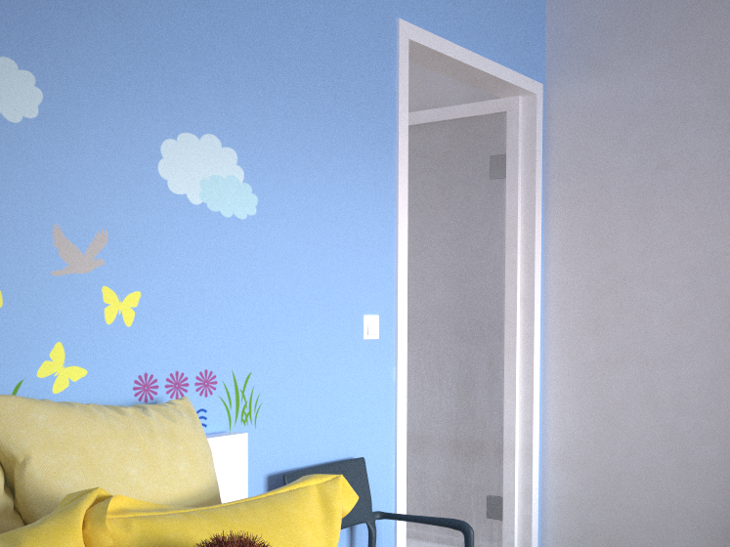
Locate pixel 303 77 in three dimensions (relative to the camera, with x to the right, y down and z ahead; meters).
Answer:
(-0.18, -0.58, 2.64)

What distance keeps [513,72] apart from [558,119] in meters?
0.33

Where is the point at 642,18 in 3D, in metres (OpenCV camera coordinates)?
(1.12, -1.02, 3.58)

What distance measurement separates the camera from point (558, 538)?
368cm

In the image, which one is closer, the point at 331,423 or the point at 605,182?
the point at 331,423

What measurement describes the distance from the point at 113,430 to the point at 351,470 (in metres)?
1.10

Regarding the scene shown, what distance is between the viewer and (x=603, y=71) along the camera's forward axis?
12.0 ft

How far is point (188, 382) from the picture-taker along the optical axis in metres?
2.25

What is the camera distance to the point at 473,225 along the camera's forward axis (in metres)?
3.89

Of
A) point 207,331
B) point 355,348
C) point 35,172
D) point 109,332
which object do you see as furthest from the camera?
point 355,348

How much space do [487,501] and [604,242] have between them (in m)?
1.24

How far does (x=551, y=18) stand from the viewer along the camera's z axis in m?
3.84

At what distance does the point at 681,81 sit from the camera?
3459mm

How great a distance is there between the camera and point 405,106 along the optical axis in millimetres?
3012

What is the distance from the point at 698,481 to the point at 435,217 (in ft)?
5.27

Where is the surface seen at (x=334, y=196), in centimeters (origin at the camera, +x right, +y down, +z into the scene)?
(-9, -24, 273)

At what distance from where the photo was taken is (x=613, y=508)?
139 inches

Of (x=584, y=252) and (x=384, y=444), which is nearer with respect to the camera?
(x=384, y=444)

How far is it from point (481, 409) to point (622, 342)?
2.27ft

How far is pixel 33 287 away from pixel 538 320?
92.3 inches

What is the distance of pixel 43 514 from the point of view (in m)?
1.56

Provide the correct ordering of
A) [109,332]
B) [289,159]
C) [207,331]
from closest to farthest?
[109,332] → [207,331] → [289,159]

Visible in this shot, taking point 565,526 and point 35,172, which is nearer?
point 35,172
